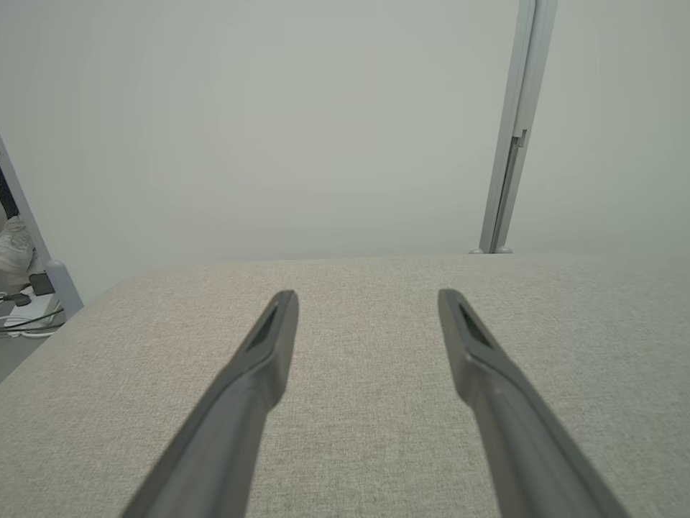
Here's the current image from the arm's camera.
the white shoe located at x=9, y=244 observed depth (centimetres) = 107
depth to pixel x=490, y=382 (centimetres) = 7
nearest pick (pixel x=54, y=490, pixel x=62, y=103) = pixel x=54, y=490
